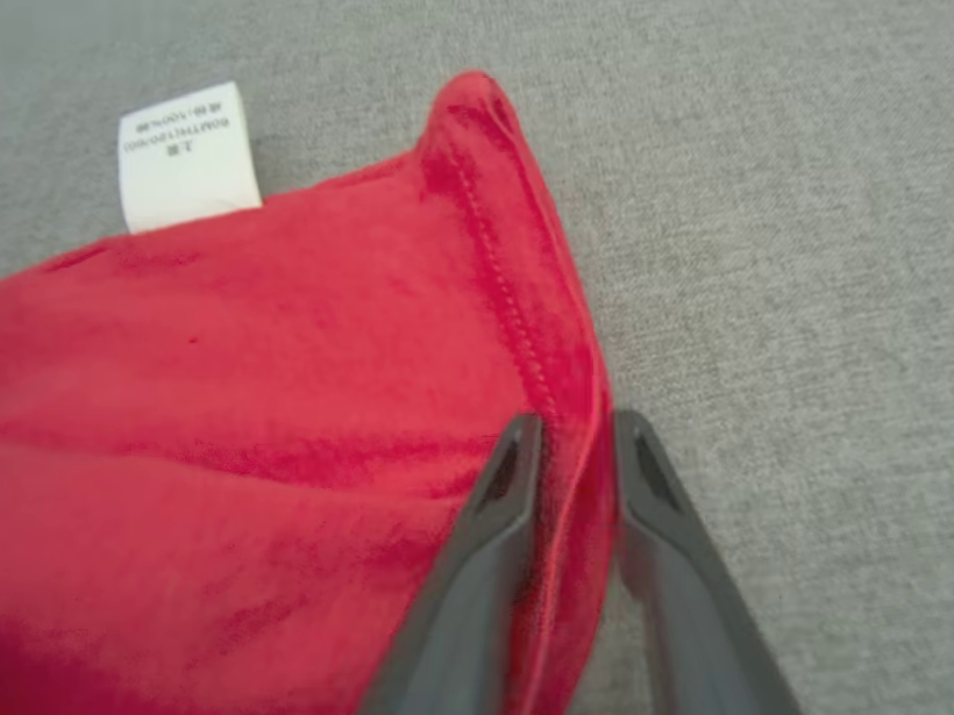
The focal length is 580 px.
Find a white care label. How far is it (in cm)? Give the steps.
Position in the image: (187, 154)
Endpoints: (119, 171), (250, 142)
Size in pixels = sqrt((250 - 119)^2 + (171 - 142)^2) = 134 px
Physical size ≈ 2.8 cm
Depth = focal length * physical size / size in pixels = 580 * 2.8 / 134 = 12.1 cm
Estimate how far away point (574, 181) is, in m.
0.12
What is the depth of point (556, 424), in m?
0.10
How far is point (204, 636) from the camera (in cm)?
8.3
